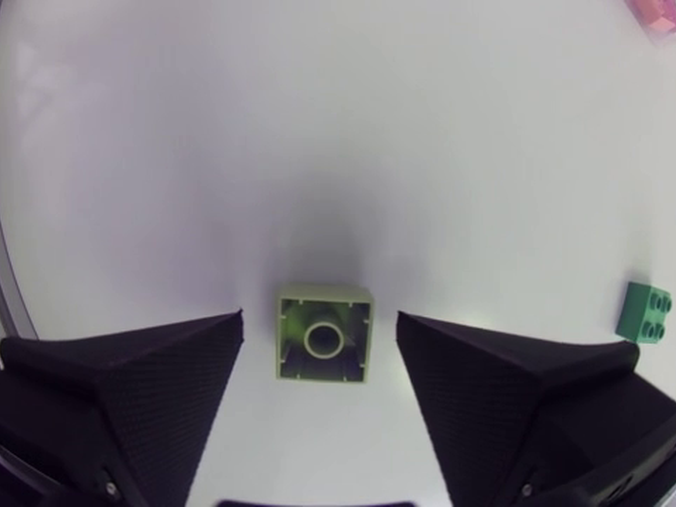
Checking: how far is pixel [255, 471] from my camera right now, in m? 0.153 metres
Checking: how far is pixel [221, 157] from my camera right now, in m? 0.130 metres
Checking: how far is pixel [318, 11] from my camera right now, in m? 0.122 metres
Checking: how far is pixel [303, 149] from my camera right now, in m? 0.130 metres
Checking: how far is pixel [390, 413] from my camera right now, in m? 0.148 metres
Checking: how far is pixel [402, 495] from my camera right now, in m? 0.159 metres
